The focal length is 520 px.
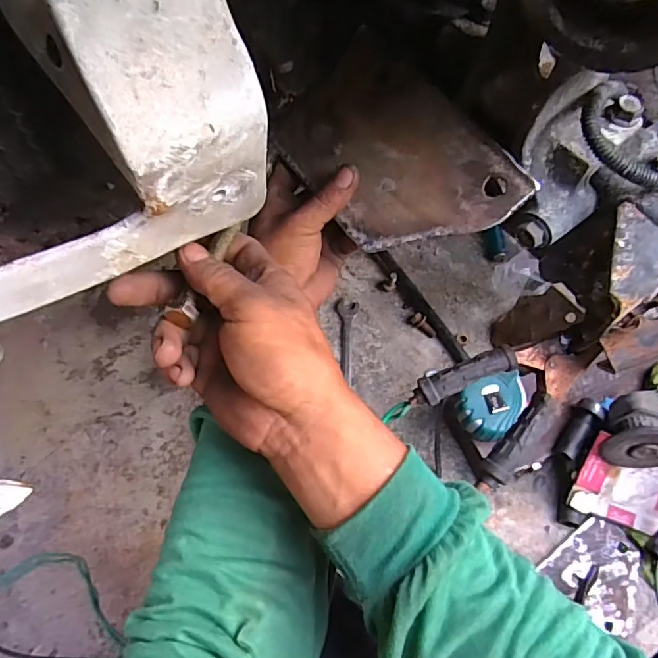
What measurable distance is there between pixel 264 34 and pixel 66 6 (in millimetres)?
390

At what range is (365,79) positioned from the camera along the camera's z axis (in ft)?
1.32

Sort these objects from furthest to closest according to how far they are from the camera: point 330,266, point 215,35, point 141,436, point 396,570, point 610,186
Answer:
point 141,436 → point 330,266 → point 610,186 → point 396,570 → point 215,35

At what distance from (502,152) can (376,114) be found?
0.335ft

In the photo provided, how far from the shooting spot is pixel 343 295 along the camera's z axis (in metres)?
0.83

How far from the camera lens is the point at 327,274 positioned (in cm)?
41.4

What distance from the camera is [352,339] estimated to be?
0.79 m

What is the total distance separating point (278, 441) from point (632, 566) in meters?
0.61

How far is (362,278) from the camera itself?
858mm

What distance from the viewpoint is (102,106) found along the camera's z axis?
7.30 inches

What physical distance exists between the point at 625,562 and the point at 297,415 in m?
0.61

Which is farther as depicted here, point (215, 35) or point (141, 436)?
point (141, 436)

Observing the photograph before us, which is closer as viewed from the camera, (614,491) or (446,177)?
(446,177)

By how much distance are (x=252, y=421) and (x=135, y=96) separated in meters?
0.16

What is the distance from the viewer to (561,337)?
37.4cm

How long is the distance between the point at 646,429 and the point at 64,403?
0.78m

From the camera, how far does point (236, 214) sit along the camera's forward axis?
25.7 centimetres

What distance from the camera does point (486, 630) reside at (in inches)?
9.61

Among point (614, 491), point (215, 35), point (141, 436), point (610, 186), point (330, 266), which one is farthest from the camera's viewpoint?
point (141, 436)

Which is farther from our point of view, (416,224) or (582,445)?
(582,445)

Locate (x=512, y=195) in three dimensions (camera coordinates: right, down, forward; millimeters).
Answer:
(122, -89, 344)

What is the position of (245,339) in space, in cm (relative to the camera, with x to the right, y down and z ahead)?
(-4.1, 0.5, 25.5)

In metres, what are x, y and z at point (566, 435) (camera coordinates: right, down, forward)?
(0.311, 0.140, 0.677)
